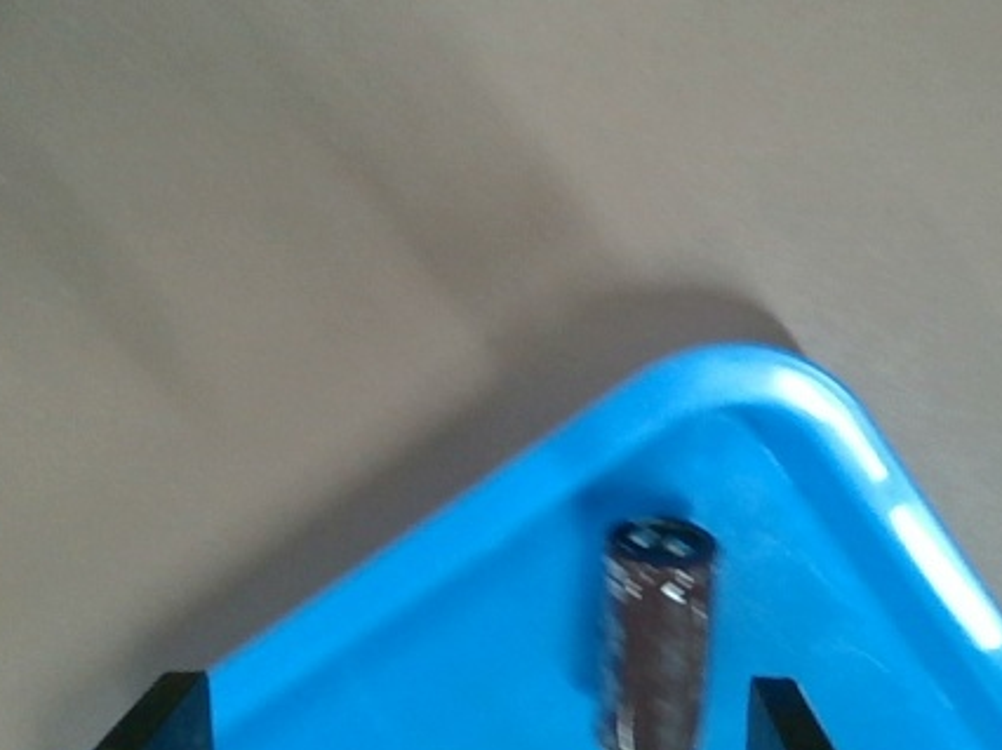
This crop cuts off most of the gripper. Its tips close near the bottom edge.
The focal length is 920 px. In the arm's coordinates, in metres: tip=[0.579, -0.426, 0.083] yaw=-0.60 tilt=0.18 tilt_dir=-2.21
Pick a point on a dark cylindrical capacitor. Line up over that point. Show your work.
Dark cylindrical capacitor: pixel (657, 645)
Where the gripper would land: (500, 527)
Error right in the picture ≈ 0.040 m
Error up in the picture ≈ -0.019 m
Picture right, in the arm's axes = (cos(yaw), sin(yaw)) = (cos(-0.60), sin(-0.60)) = (0.825, -0.565)
Picture up, in the arm's axes = (-sin(yaw), cos(yaw)) = (0.565, 0.825)
Move = error right × picture right + error up × picture up = 0.040 × (0.825, -0.565) + (-0.019) × (0.565, 0.825) = (0.022, -0.038) m
New position = tip + move = (0.579, -0.426) + (0.022, -0.038) = (0.601, -0.464) m
Distance to move = √(0.022² + (-0.038)²) = 0.044 m
Lined up already (within 0.02 m)? 0.044 ≥ 0.02, so no
